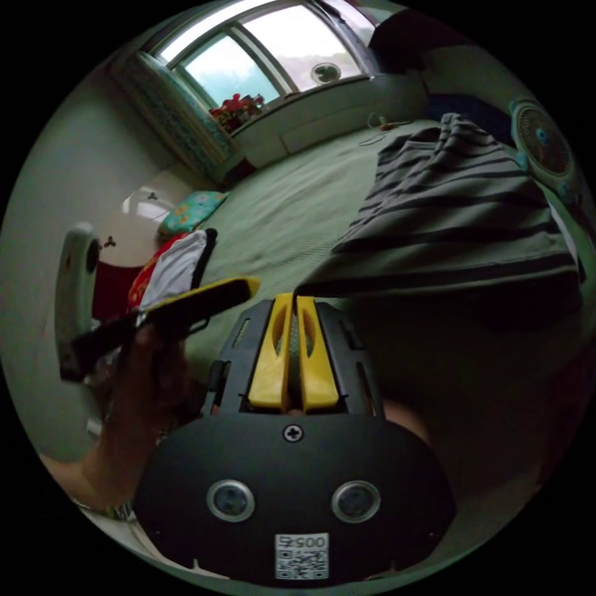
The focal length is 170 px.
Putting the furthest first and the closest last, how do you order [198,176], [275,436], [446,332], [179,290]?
[198,176], [179,290], [446,332], [275,436]

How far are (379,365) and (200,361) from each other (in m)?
0.415

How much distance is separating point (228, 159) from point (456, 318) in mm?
2302

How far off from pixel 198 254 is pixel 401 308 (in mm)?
718

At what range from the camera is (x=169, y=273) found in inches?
22.88

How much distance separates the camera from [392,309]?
0.703 ft

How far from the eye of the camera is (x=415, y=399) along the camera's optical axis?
0.178 metres

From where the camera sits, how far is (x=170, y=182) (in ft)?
4.191

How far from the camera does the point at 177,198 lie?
1378mm

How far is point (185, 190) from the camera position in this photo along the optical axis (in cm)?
144.8

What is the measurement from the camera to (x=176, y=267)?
1.933 feet

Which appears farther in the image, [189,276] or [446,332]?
[189,276]

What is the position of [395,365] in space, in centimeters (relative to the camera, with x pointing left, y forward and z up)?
(-12.3, 19.6, -8.2)

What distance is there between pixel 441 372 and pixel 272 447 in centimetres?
22.4

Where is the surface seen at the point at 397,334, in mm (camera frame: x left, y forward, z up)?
(-127, 203, -42)

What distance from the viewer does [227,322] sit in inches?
15.54

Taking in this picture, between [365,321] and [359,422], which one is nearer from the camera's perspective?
[359,422]
